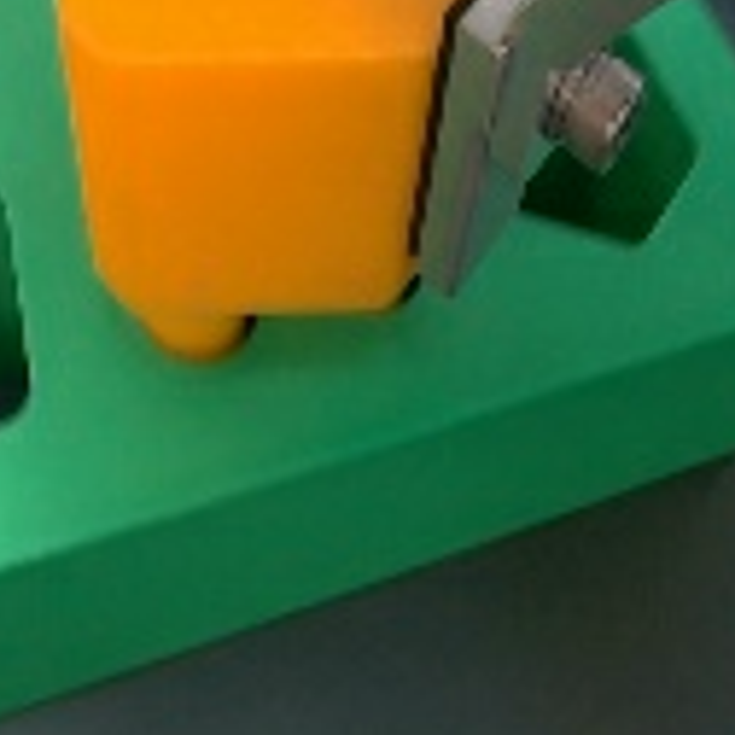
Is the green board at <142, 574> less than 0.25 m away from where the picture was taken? Yes.
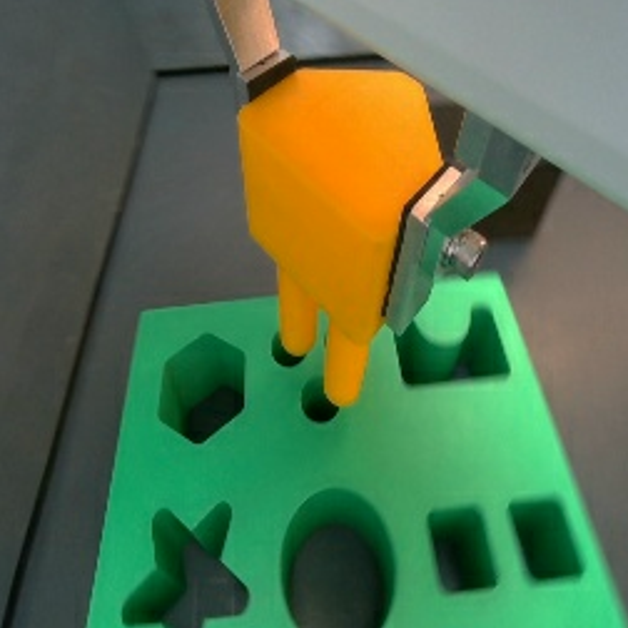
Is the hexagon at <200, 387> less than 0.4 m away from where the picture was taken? Yes.
